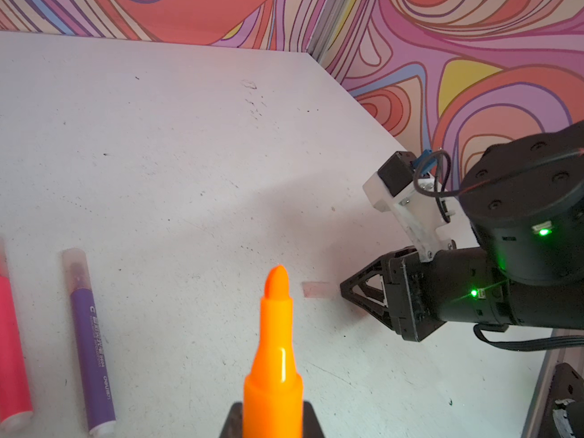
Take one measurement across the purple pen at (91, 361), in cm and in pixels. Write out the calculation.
True size ≈ 13.8 cm
Edge pixels: (74, 248), (103, 435)
Apparent size = sqrt((103 - 74)^2 + (435 - 248)^2) = 189 px
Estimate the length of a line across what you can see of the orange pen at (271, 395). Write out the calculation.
True size ≈ 1.4 cm
Edge pixels: (243, 395), (302, 395)
Apparent size = 302 - 243 = 59 px
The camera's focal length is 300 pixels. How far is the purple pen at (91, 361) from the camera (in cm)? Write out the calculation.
Depth = focal length * true size / apparent size = 300 * 13.8 / 189 = 21.9 cm
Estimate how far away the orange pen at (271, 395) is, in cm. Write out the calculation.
Depth = focal length * true size / apparent size = 300 * 1.4 / 59 = 7.1 cm
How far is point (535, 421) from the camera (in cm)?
34.0
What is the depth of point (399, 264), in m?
0.24
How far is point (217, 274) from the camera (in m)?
0.29
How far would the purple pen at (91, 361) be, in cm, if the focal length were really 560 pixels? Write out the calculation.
Depth = focal length * true size / apparent size = 560 * 13.8 / 189 = 40.9 cm
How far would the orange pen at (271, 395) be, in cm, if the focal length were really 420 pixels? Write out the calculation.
Depth = focal length * true size / apparent size = 420 * 1.4 / 59 = 10.0 cm
